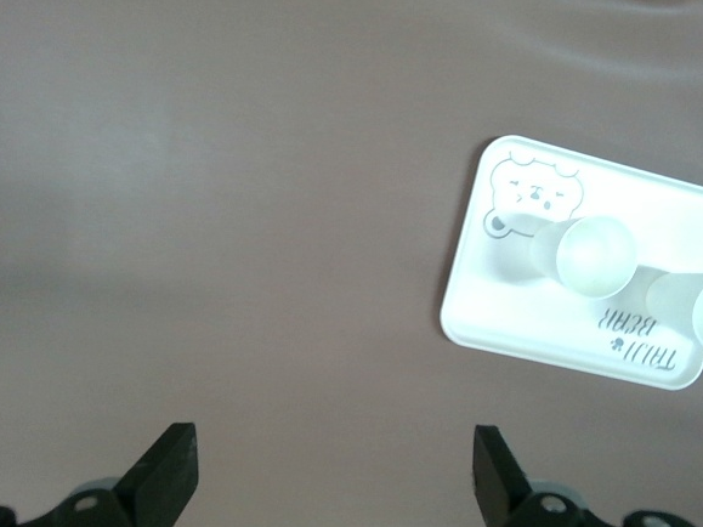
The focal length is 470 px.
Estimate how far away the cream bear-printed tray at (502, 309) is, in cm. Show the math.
Actual size ≈ 22.4 cm
Edges: (568, 367), (621, 165)
Size in pixels = √((621 - 568)² + (367 - 165)²) = 209 px
Distance from the camera = focal length × actual size / size in pixels = 470 × 22.4 / 209 = 50.4 cm
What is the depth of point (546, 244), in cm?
44.6
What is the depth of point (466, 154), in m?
0.483
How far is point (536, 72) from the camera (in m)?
0.478
